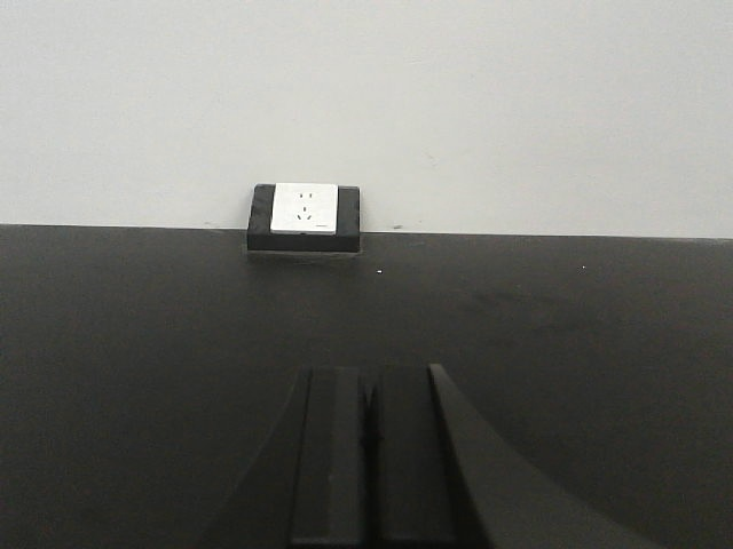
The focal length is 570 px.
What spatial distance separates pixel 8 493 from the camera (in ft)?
1.091

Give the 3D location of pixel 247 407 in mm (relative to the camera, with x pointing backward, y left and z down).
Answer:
(-420, 88, 114)

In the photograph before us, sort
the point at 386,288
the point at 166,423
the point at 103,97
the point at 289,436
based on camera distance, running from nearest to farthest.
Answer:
the point at 289,436 → the point at 166,423 → the point at 386,288 → the point at 103,97

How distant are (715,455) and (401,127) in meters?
0.535

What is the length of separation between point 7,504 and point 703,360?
0.534 m

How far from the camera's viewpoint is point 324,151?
2.585 feet

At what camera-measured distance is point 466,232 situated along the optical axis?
0.830 m

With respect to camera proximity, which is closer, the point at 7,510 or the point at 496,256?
the point at 7,510

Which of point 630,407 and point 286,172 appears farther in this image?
point 286,172

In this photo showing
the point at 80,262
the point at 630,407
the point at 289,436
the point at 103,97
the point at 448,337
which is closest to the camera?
the point at 289,436

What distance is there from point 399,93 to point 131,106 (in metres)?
0.358

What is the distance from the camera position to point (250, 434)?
391 millimetres

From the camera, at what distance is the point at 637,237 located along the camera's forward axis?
2.730 feet

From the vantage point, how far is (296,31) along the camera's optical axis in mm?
737

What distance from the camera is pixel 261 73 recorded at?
75.3 centimetres

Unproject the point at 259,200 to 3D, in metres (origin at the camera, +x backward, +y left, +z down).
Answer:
(-0.771, 0.146, -0.072)

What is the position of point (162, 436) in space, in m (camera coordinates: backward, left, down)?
(-0.386, 0.138, 0.124)

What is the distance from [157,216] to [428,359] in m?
0.499

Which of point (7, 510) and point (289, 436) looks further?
point (7, 510)

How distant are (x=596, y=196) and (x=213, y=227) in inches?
21.62

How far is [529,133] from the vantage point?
30.85 inches

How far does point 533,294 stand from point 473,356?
0.163 metres

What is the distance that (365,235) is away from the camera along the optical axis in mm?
812
